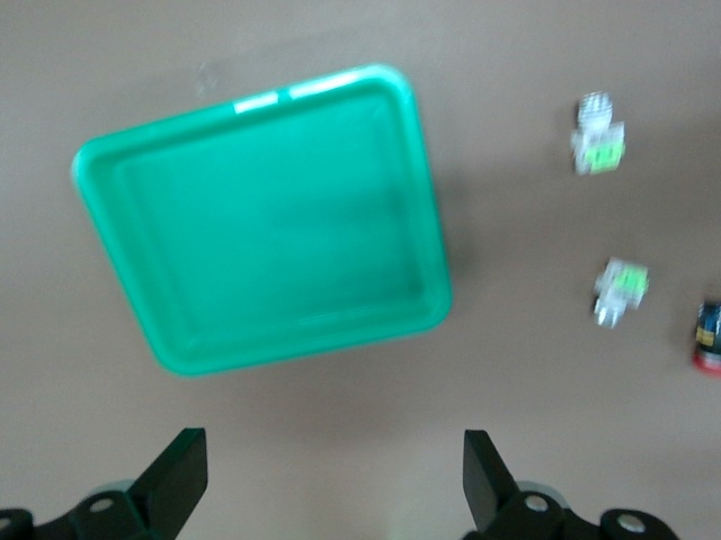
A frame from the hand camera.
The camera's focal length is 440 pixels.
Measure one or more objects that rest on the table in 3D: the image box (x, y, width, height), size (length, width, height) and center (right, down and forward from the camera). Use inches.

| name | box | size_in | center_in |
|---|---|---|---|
| green plastic tray | [73, 65, 378, 310] | [12.9, 10.3, 1.1] | [-3.5, -1.3, 17.5] |

